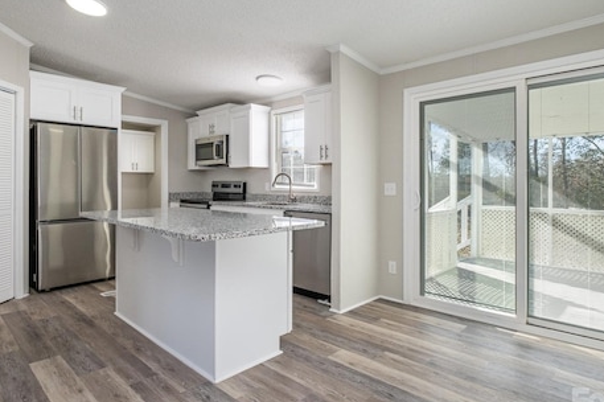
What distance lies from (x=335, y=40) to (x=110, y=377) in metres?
2.93

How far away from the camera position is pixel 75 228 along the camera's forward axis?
3.69 meters

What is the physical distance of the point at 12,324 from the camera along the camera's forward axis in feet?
8.85

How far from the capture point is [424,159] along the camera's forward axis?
348 cm

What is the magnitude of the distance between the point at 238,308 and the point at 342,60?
89.5 inches

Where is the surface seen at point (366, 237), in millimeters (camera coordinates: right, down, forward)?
(628, 349, 3547)

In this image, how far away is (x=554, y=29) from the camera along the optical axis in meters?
2.70

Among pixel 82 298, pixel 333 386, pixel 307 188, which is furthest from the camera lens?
pixel 307 188

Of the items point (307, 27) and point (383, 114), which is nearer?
point (307, 27)

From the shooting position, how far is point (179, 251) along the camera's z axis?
2.25 metres

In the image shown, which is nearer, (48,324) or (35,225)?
(48,324)

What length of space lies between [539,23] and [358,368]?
2.76m

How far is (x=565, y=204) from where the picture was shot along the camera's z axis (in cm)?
280

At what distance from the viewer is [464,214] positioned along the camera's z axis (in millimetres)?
3297

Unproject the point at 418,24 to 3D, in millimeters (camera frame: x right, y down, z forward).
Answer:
(880, -1349, 2681)

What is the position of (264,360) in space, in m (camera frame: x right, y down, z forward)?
(-0.24, 1.01, 2.30)

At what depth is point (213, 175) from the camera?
19.1ft

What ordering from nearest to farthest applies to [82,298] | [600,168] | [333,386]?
[333,386]
[600,168]
[82,298]

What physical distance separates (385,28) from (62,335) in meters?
3.35

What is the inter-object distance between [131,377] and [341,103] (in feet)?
8.36

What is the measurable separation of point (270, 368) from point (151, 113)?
4.26m

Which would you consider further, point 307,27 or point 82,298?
point 82,298

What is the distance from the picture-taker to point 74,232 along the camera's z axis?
3680mm
